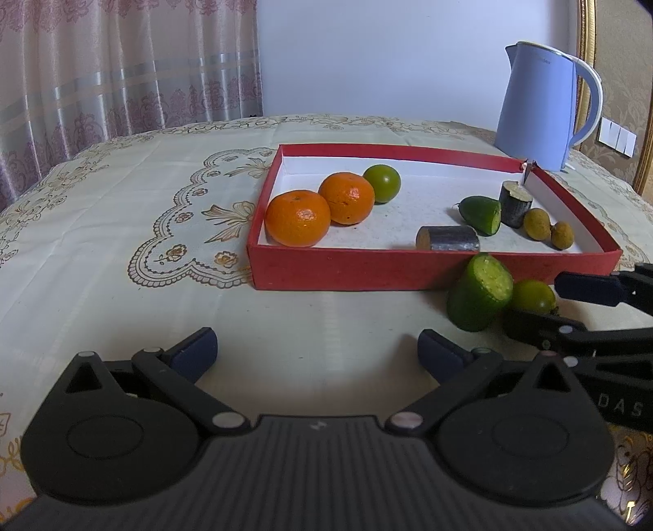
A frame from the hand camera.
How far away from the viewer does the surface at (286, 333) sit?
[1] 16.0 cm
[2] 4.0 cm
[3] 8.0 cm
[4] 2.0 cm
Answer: [1] 16.0 cm
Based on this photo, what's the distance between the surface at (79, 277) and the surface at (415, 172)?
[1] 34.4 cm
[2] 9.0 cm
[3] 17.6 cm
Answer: [1] 34.4 cm
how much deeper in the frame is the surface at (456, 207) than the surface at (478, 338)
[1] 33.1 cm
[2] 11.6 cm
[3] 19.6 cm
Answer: [2] 11.6 cm
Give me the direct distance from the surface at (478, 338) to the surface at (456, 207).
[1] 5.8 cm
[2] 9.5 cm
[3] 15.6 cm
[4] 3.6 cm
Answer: [3] 15.6 cm
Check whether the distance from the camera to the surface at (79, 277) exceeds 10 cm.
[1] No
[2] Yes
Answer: [2] Yes
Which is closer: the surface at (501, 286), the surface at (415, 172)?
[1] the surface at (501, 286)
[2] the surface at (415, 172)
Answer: [1] the surface at (501, 286)
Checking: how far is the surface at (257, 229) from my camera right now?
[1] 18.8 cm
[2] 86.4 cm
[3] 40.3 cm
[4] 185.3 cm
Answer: [1] 18.8 cm
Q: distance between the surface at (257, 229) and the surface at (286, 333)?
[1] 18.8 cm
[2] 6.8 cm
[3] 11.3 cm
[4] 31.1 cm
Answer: [2] 6.8 cm
